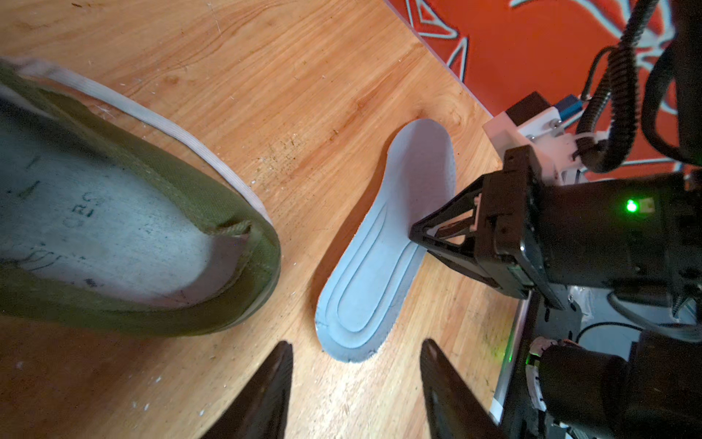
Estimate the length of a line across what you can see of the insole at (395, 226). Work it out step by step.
Actual size ≈ 24.9 cm
Endpoints: (334, 357), (442, 127)
Apparent size = √((442 − 334)² + (357 − 127)²) = 254 px
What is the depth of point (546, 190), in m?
0.160
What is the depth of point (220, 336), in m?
0.159
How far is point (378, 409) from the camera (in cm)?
18.6
